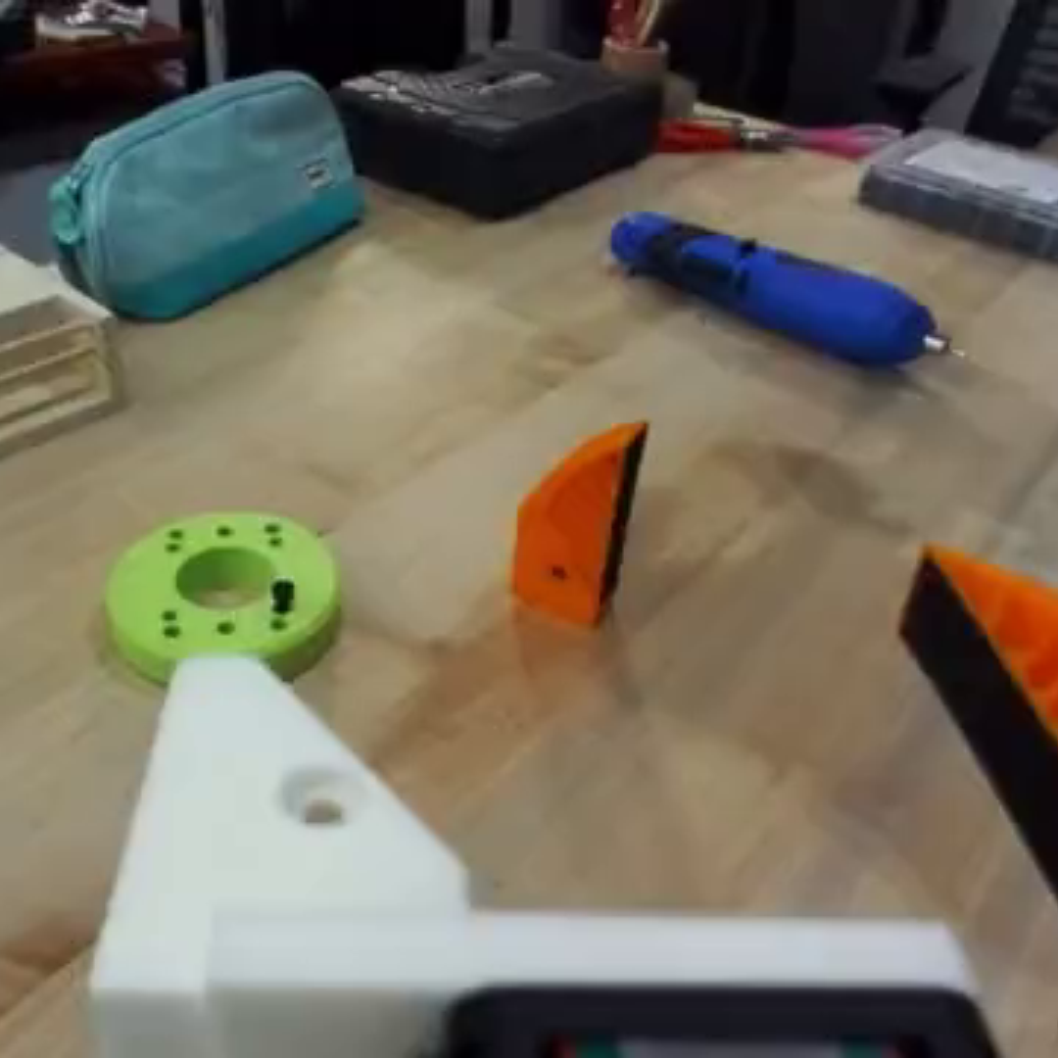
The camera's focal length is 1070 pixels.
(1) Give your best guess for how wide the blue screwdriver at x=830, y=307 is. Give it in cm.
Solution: 4.4 centimeters.
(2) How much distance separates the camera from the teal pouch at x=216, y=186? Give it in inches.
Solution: 24.7 inches.
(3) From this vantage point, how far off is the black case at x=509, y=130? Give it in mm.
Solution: 737 millimeters.
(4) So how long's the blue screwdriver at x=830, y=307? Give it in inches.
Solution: 8.5 inches.
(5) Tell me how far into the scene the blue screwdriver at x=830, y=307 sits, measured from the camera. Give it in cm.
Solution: 60.1 centimeters.
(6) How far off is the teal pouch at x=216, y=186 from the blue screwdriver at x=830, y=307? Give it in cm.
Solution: 36.0 centimeters.
